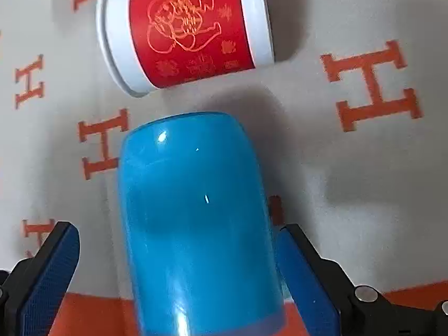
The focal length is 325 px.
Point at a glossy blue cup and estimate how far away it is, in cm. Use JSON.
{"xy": [197, 234], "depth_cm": 12.4}
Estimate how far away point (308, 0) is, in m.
0.160
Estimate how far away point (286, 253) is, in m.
0.102
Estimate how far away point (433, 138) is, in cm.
12.3
